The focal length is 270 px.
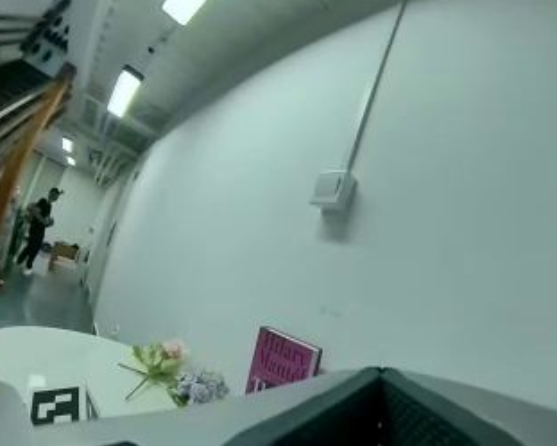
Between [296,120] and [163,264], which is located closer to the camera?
[296,120]

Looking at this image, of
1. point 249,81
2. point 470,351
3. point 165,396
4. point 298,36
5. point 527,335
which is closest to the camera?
point 527,335

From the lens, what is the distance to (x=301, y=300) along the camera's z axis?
1.954 ft

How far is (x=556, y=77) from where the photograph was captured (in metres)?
0.307

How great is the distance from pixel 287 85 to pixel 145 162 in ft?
8.756

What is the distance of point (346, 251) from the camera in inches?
21.56

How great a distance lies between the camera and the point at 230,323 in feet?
2.560

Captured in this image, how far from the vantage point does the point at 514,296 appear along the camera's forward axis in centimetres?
27.2

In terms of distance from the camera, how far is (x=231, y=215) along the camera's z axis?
39.46 inches

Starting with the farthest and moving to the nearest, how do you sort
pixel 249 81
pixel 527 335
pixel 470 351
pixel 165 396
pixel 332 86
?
pixel 249 81, pixel 332 86, pixel 165 396, pixel 470 351, pixel 527 335

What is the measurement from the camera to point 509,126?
0.360m

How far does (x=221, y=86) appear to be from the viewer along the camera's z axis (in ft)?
6.602

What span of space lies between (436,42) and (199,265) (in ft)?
3.540

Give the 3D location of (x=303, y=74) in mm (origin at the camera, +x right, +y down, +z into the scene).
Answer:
(72, -612, 1067)

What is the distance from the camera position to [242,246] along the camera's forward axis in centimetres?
86.8

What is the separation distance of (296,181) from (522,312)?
2.101 ft

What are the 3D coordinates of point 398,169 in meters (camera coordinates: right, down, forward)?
(0.244, -0.118, 0.523)

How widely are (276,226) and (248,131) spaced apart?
0.621 meters

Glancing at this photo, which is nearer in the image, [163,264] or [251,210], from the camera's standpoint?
[251,210]

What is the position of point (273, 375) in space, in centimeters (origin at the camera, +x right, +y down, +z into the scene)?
(-2.6, 30.5, 52.0)

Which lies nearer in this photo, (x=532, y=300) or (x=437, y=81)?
(x=532, y=300)

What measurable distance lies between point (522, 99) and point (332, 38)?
3.006 feet

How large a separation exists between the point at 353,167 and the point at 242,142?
705 mm
